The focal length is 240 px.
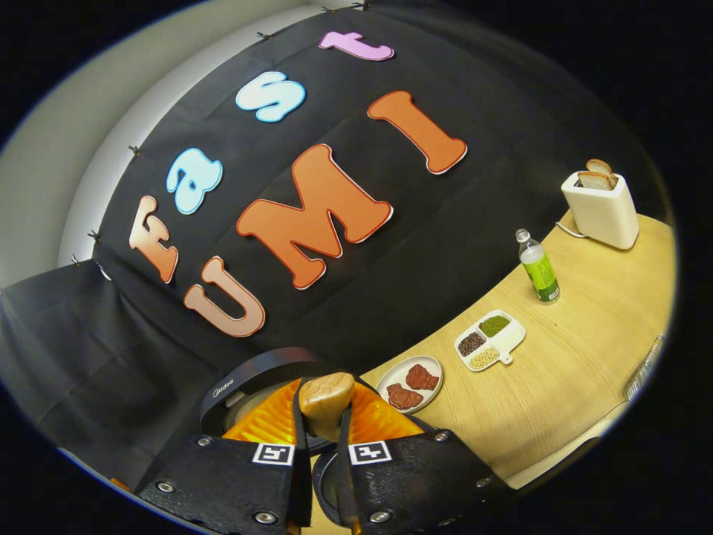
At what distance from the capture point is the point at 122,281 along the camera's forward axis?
69.5 centimetres

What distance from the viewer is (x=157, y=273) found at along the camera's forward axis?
69.4cm

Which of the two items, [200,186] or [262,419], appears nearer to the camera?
[262,419]

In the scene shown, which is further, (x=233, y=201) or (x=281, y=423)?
(x=233, y=201)

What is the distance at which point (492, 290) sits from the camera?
0.633 m

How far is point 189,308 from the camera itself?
756 mm

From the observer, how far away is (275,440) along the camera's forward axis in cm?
6.8

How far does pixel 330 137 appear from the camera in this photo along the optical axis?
53.8 centimetres

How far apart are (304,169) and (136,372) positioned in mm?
988

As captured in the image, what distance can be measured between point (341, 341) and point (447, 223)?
1.727 ft

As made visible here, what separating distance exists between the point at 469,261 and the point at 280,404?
25.99 inches

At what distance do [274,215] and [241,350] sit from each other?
62.3 centimetres

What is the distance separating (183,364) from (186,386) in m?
0.120

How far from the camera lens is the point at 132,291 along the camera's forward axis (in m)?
0.710

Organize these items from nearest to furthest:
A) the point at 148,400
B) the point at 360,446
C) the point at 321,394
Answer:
the point at 360,446, the point at 321,394, the point at 148,400

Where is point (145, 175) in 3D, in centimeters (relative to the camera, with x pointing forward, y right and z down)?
(56.2, -77.1, -41.4)

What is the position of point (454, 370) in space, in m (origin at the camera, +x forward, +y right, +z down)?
(0.495, 0.249, 0.277)

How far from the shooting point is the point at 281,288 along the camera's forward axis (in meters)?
0.690

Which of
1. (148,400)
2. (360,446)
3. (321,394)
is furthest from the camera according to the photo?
(148,400)

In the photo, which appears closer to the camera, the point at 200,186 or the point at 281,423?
the point at 281,423

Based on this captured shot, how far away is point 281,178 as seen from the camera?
578 mm

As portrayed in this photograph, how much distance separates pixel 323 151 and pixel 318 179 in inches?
3.46

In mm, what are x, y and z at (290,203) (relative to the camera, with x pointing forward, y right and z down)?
(601, -175, -196)
